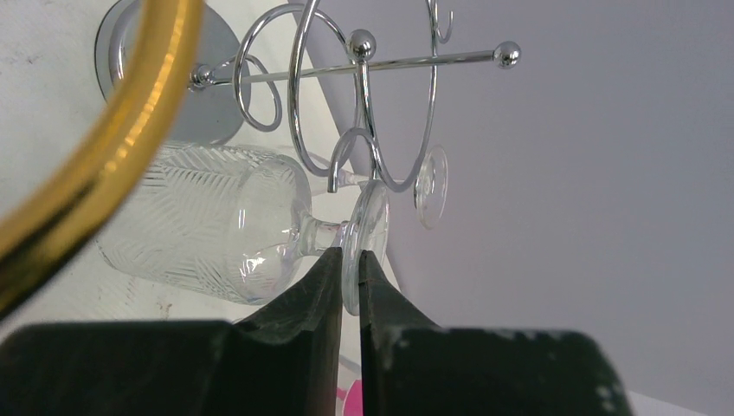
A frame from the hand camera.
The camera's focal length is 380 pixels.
Who's farther from the camera here, the spot at column 683, row 42 or the spot at column 531, row 297? -> spot at column 531, row 297
how far is it the spot at column 531, row 297 to the spot at column 733, row 193
Measure in inches. Number only. -> 14.0
Guess how far the spot at column 587, row 77 is from the lens. Measure in inches. Number only. -> 15.1
whats closer to the camera the spot at column 733, row 193 or the spot at column 127, row 357 -> spot at column 127, row 357
Determine whether the spot at column 640, row 348 is positioned at a distance of less than 60 inches from the camera. (yes/no) -> yes
Could you estimate how far the spot at column 58, row 153 is from the camera in inches? Number only. -> 11.2
Can you estimate how far the spot at column 58, row 153 is from the spot at column 587, row 77 in inches? Number only. -> 19.1
